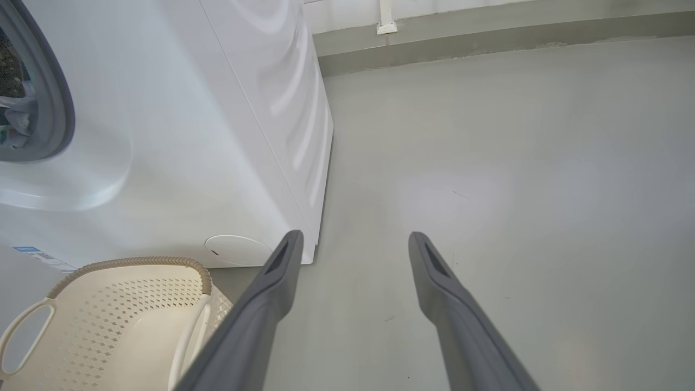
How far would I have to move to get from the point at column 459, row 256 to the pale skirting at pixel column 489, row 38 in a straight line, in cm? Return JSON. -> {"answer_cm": 72.0}
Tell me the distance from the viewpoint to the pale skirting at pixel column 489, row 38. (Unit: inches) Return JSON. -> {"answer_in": 30.8}
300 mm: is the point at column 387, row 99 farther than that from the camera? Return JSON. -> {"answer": true}
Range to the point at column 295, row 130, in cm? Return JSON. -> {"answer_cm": 40.6}
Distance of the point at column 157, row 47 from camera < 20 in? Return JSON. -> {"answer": true}
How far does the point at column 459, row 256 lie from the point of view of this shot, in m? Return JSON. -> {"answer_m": 0.427}
